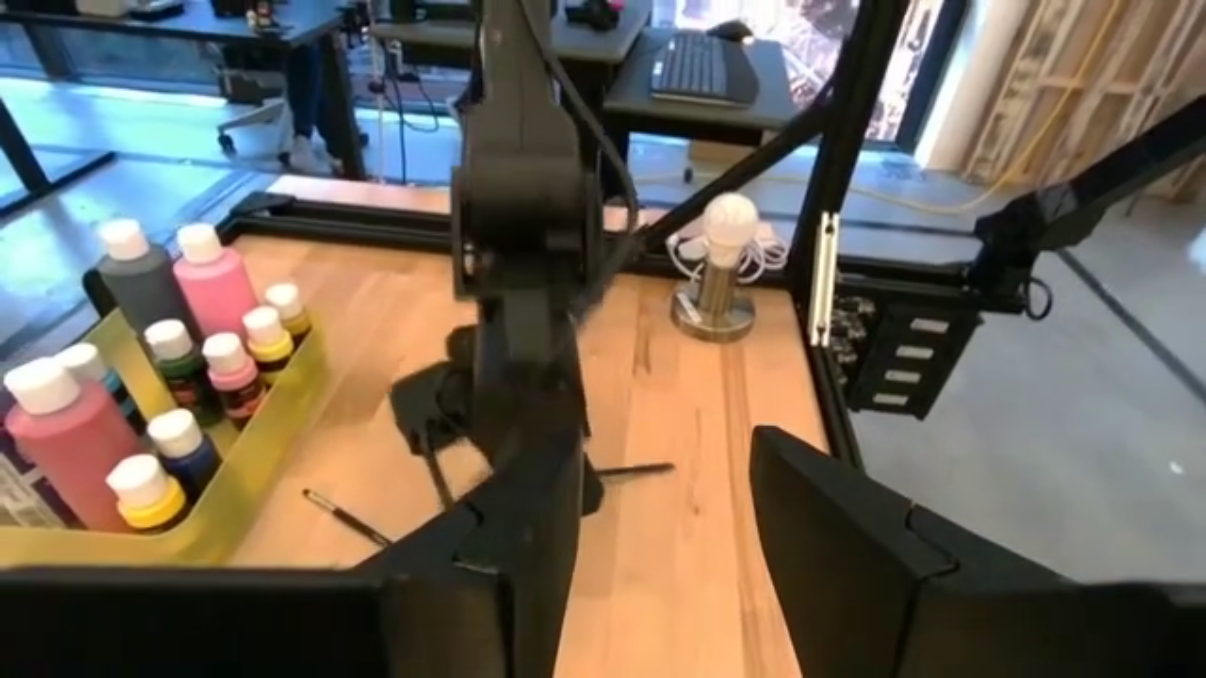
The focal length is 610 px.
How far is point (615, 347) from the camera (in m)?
0.665
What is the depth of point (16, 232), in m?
2.267
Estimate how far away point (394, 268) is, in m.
0.757
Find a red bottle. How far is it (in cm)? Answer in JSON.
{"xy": [65, 422], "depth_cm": 36.3}
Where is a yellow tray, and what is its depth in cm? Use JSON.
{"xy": [198, 543], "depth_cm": 41.1}
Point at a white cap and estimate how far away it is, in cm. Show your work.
Pixel: (40, 383)
Opposite edges: (24, 365), (61, 408)
Span in pixels = √((61 − 24)² + (408 − 365)²) = 57 px
Physical span ≈ 3.1 cm
Depth = focal length × physical span ÷ span in pixels = 610 × 3.1 ÷ 57 = 33.2 cm
